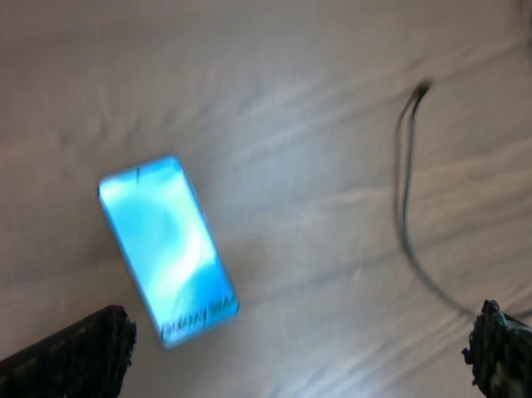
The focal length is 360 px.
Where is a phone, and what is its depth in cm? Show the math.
Pixel: (146, 195)
Endpoints: (135, 167), (204, 329)
Span in pixels = √((204 - 135)² + (329 - 167)²) = 176 px
Physical span ≈ 15.8 cm
Depth = focal length × physical span / span in pixels = 360 × 15.8 / 176 = 32.3 cm
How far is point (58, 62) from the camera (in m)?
0.313
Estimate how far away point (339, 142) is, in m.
0.374
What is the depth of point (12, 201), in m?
0.302
